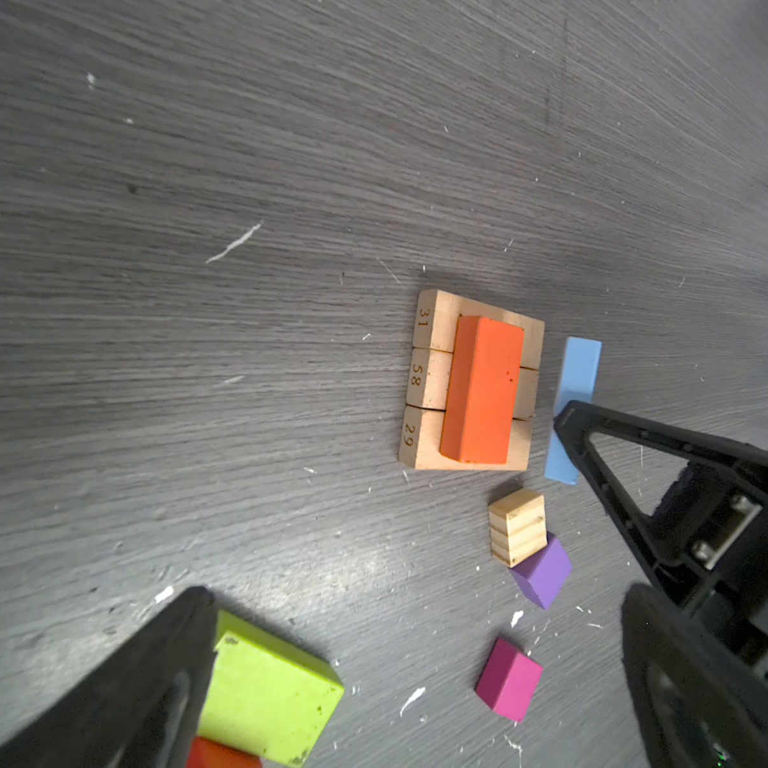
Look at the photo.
### If I crop the image to keep only what lies left of the gripper, will the magenta cube at pixel (511, 676) still be in the crop?
No

### If the screen darkens row by row starting at the bottom, which of the orange block at pixel (485, 366) or the purple cube at pixel (541, 574) goes dark first?
The purple cube

### If the gripper pushed the purple cube at pixel (541, 574) sideways away from itself, which way would the purple cube at pixel (541, 574) slide, left or right, from the camera's view?
Right

### Compared with the orange block at pixel (485, 366), does the purple cube at pixel (541, 574) have more room between it and the photo's bottom edge?
No

